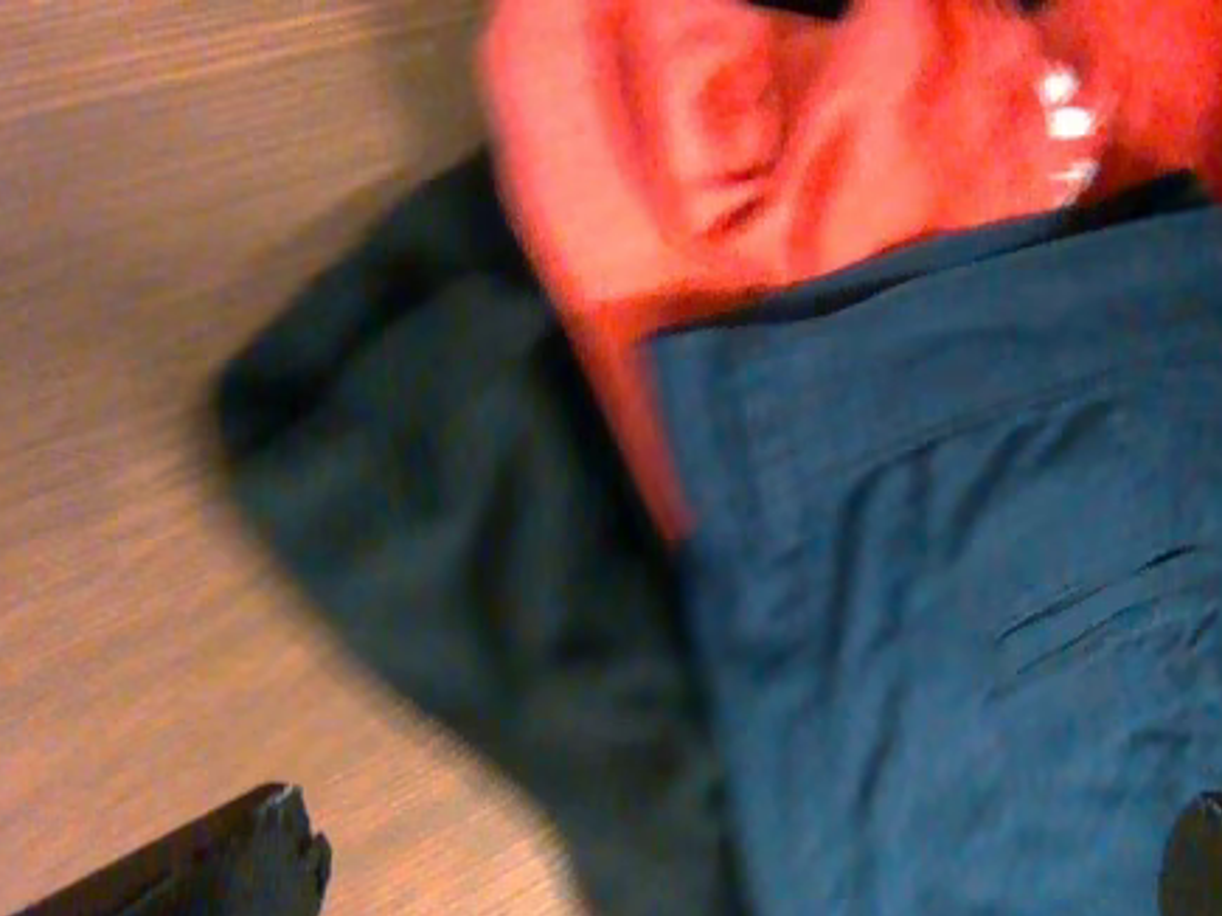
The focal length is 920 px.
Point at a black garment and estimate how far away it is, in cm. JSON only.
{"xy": [425, 467], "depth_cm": 20.2}
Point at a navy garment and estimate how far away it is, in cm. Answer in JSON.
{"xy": [1080, 594], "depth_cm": 24.7}
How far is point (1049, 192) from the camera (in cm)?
24.5
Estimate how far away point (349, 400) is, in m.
0.20
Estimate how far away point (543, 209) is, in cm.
20.8
